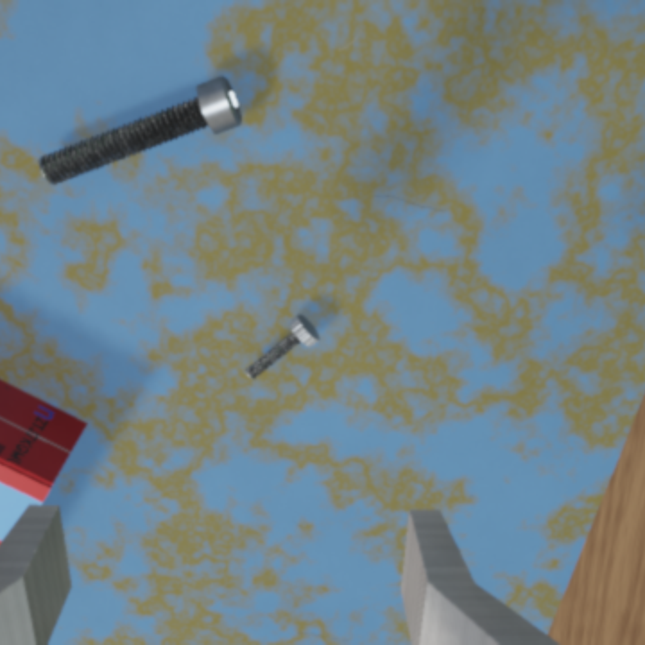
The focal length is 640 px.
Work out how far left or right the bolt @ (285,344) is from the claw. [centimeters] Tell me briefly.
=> Roughly 0.9 cm to the right for the bolt @ (285,344).
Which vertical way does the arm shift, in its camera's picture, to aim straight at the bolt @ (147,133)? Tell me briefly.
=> Up, in the camera frame.
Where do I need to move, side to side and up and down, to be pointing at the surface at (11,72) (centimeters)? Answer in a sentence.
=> 6.0 cm to the left and 8.5 cm up should do it.
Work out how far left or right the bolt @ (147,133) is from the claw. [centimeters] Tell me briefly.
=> Around 2.5 cm to the left.
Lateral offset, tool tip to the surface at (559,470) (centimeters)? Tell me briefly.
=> Close to 9.7 cm to the right.
